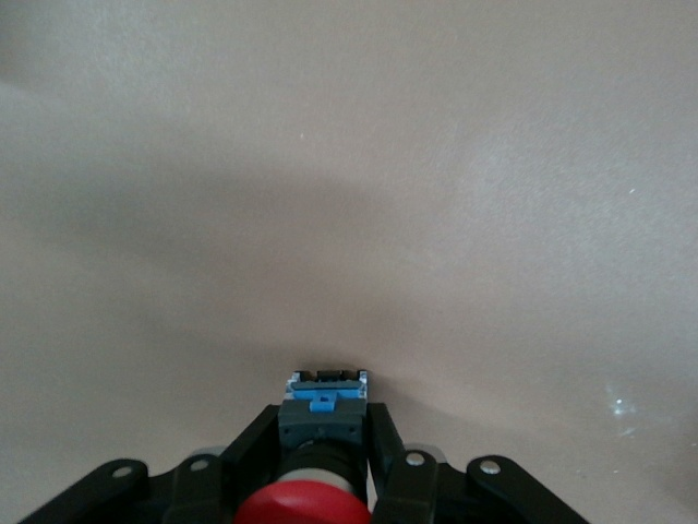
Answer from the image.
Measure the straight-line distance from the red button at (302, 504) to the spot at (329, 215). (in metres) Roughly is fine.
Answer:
0.10
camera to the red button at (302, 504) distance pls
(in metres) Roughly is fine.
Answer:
0.10
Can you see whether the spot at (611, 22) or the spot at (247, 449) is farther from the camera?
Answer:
spot at (611, 22)
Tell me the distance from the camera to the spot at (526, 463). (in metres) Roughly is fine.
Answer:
0.18
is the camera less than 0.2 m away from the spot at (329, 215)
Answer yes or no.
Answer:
yes
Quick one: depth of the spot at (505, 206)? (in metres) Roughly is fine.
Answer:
0.16
